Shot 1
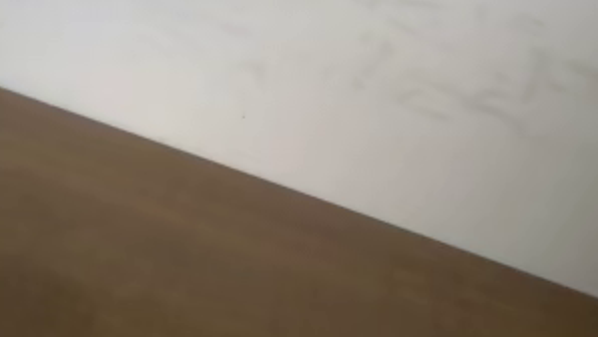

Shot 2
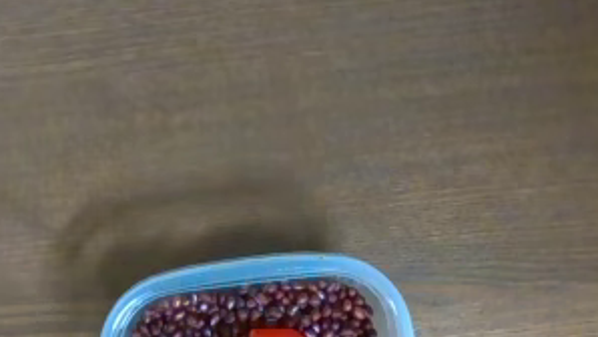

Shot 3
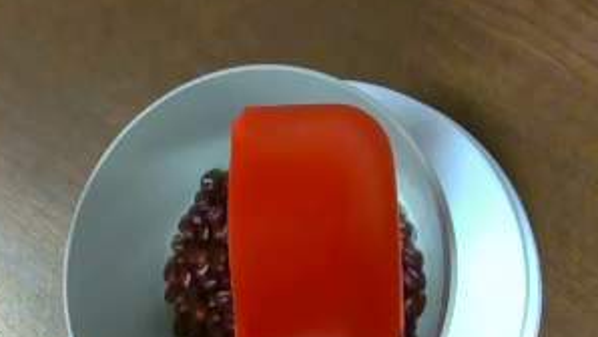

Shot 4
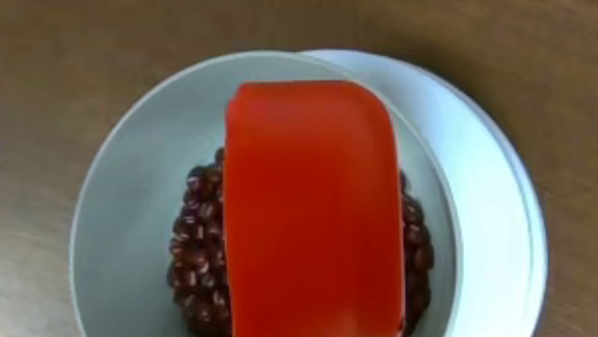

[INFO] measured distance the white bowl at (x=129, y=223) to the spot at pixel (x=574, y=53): 170 millimeters
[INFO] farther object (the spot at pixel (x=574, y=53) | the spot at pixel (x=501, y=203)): The spot at pixel (x=574, y=53)
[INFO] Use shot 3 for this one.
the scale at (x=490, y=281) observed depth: 206 millimeters
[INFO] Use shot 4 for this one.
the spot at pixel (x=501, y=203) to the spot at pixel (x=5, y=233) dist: 238 millimeters
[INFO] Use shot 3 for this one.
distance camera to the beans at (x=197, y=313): 225 millimeters
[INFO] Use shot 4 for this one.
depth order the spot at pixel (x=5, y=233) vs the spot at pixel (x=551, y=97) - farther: The spot at pixel (x=5, y=233)
